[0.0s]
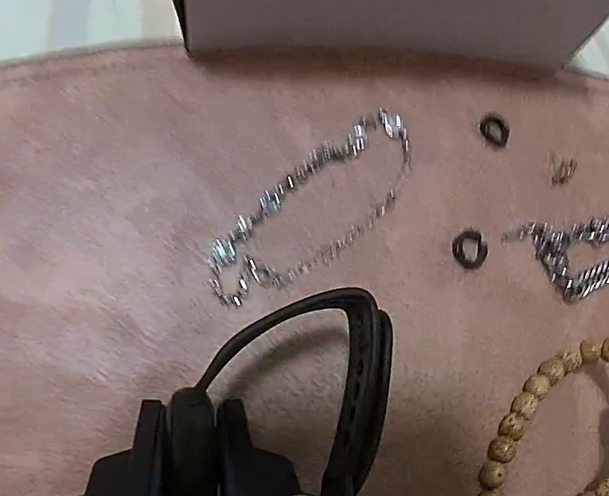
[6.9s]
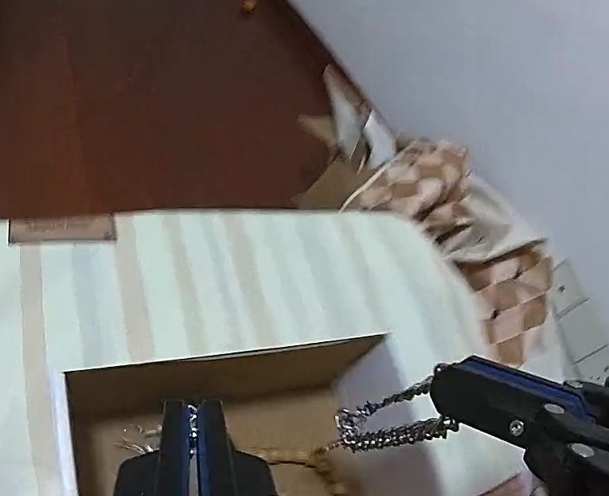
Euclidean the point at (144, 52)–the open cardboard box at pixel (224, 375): 46.8 inches
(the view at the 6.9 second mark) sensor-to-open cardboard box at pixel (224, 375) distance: 9.4 inches
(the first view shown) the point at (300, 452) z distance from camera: 5.5 inches
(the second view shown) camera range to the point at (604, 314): 29.2 inches
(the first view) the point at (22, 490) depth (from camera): 4.7 inches
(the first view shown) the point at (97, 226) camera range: 5.8 inches
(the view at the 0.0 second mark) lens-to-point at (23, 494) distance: 4.7 inches
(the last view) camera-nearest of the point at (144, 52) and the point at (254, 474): The point at (254, 474)
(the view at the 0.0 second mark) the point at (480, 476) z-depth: 5.9 inches
